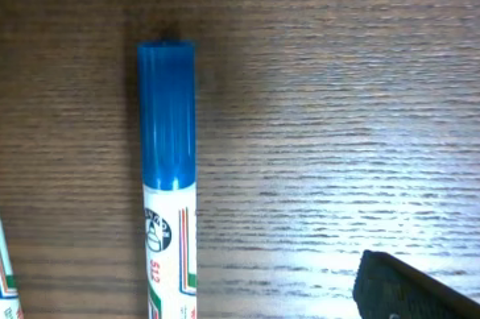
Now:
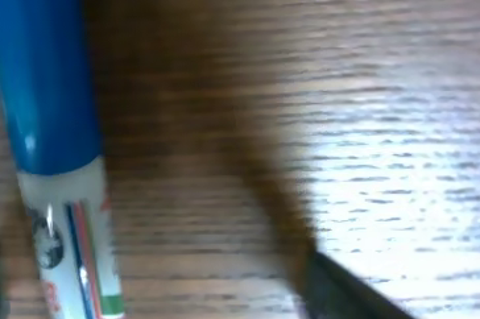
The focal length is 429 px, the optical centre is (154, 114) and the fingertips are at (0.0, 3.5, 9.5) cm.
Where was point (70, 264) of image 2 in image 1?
[174, 249]
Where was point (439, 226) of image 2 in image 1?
[412, 236]
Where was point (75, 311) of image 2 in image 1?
[172, 282]
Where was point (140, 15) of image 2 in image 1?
[223, 92]
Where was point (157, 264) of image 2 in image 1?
[218, 257]
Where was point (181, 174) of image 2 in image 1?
[240, 193]
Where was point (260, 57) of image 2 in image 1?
[298, 121]
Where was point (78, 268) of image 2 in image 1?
[179, 252]
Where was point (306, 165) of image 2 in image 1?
[323, 191]
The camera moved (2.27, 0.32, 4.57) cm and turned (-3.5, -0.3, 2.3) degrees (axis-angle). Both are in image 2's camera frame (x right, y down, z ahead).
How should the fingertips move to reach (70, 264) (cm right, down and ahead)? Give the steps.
Match in image 1: (174, 249)
Lens distortion: small
Without the rotation = (174, 249) rotated by (3.5, 0.3, -2.3) degrees = (181, 220)
Shift in x = 181 - 70 = 111 px
Pixels from centre = 181 - 154 = 27 px
Depth = (focal length * move right - pixels from centre * move ahead) / shift = (429 * 2.27 - 27 * 4.57) / 111 = (973.83 - 123.39) / 111 = 850.44 / 111 = 7.7 cm
Right of the camera = (x - centre x) * depth / focal length = (70 - 154) * 7.7 / 429 = -1.5 cm
Down from the camera = (y - centre y) * depth / focal length = (264 - 114) * 7.7 / 429 = 2.7 cm
Offset = (right, down, depth) - fingertips = (-1.5, 2.7, 7.7) - (0.0, 3.5, 9.5) = (-1.5, -0.8, -1.8) cm
Is that point where the fingertips would close? maybe
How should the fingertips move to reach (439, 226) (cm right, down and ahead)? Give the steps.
Match in image 1: (412, 236)
Lens distortion: small
Without the rotation = (412, 236) rotated by (3.5, 0.3, -2.3) degrees = (415, 198)
Shift in y = 198 - 226 = -28 px
Pixels from centre = 198 - 114 = 84 px
Depth = (focal length * move down - pixels from centre * move ahead) / shift = (429 * 0.32 - 84 * 4.57) / (-28) = (137.28 - 383.88) / (-28) = -246.6 / (-28) = 8.8 cm
Right of the camera = (x - centre x) * depth / focal length = (439 - 154) * 8.8 / 429 = 5.8 cm
Down from the camera = (y - centre y) * depth / focal length = (226 - 114) * 8.8 / 429 = 2.3 cm
Offset = (right, down, depth) - fingertips = (5.8, 2.3, 8.8) - (0.0, 3.5, 9.5) = (5.8, -1.2, -0.7) cm
Is that point where the fingertips would close? no
